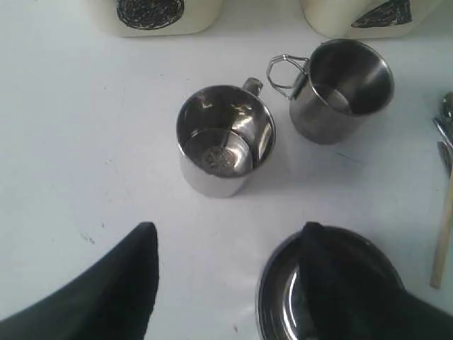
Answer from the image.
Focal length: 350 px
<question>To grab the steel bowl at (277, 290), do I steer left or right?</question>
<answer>My answer: right.</answer>
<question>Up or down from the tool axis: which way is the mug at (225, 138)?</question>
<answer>Go down.</answer>
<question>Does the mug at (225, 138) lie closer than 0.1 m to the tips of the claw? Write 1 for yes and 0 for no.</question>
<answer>0</answer>
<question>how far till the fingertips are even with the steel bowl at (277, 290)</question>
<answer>That'd be 13.7 cm.</answer>
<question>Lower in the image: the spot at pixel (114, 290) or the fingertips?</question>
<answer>In the image, the spot at pixel (114, 290) appears lower than the fingertips.</answer>
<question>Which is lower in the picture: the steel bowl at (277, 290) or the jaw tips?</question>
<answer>The steel bowl at (277, 290) is lower in the picture.</answer>
